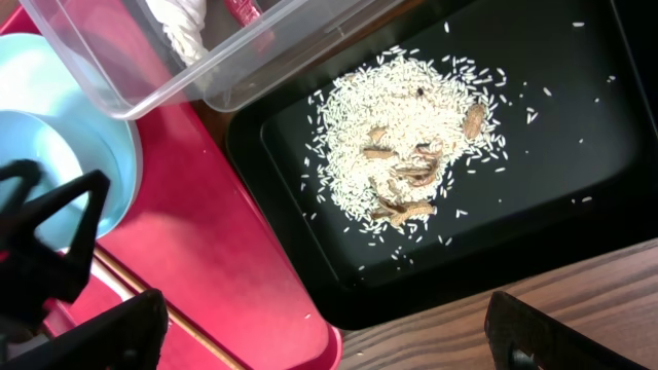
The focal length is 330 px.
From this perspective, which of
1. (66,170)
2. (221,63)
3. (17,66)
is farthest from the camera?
(66,170)

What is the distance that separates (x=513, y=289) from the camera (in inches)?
10.25

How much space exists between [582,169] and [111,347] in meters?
0.277

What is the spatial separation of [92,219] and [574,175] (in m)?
0.335

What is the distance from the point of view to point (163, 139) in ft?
0.946

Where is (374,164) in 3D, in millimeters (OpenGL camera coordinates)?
(37, 14, -250)

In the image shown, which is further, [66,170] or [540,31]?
[66,170]

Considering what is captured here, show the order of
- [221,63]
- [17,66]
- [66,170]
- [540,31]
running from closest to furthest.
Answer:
[221,63]
[540,31]
[17,66]
[66,170]

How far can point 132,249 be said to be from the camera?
0.326 m

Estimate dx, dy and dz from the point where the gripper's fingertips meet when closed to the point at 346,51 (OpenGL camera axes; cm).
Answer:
(1.4, 12.1, -12.2)

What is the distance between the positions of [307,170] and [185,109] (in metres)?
0.114

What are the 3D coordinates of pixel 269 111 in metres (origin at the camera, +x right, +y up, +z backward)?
(-0.043, 0.056, -0.256)

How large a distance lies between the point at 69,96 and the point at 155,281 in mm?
187

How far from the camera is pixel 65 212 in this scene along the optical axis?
318mm

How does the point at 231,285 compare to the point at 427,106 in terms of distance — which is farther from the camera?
the point at 231,285

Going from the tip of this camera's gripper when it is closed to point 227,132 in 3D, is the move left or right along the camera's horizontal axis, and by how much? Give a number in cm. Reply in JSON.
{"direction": "left", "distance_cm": 6.8}

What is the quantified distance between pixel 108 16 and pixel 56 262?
15.9 cm

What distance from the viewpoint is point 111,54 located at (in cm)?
19.9

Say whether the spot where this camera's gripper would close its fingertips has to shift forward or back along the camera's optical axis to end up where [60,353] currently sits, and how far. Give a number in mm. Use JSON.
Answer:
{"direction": "back", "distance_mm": 35}

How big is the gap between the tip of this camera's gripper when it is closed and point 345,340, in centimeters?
23.6

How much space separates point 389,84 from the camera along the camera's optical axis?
0.237m

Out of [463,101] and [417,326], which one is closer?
[463,101]

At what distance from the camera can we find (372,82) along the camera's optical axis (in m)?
0.240

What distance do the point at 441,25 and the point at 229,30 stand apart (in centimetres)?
15.3

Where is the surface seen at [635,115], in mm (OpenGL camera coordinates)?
(201, 44, -214)

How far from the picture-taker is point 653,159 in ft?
0.716

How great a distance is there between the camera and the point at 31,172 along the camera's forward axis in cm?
25.8
